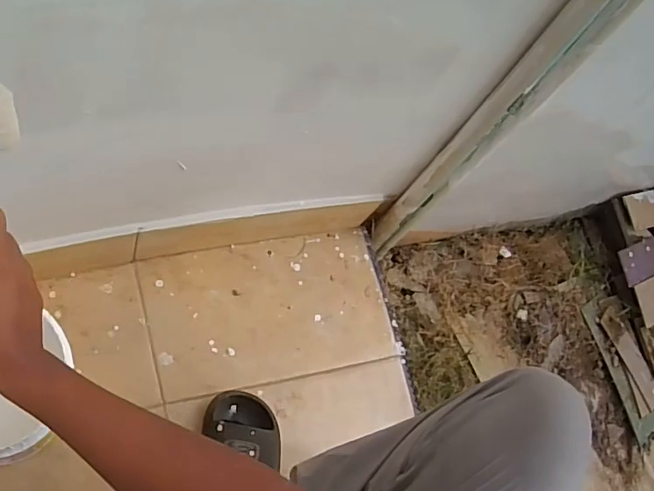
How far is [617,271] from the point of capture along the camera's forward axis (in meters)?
1.434

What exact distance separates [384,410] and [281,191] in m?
0.367

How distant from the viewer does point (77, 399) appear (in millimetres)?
329

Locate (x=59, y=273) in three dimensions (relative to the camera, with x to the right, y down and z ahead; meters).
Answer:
(-0.373, 0.034, 0.694)

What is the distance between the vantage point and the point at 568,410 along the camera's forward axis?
453 millimetres

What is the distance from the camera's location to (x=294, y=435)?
75.5cm

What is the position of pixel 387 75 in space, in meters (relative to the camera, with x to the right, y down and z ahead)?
(0.077, -0.185, 0.579)

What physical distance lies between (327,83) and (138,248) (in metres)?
0.385

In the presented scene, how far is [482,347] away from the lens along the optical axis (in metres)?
1.115

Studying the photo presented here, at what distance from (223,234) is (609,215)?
1.333m

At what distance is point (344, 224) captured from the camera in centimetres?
92.0

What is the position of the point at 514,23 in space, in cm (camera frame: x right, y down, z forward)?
(22.9, -24.8, 55.1)

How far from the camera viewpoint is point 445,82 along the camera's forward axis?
2.021ft

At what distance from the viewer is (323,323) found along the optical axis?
33.48 inches

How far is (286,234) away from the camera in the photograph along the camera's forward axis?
2.857 feet
